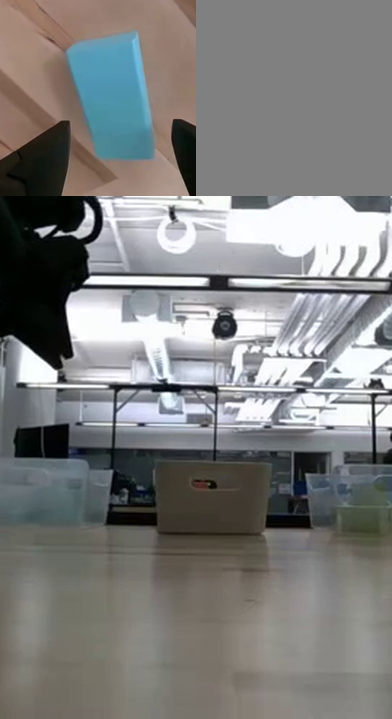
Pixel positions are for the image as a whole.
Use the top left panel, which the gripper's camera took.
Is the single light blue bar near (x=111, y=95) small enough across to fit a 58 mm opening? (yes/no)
Yes.
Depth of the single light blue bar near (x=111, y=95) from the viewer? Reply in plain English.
In this image, the depth of the single light blue bar near (x=111, y=95) is roughly 107 mm.
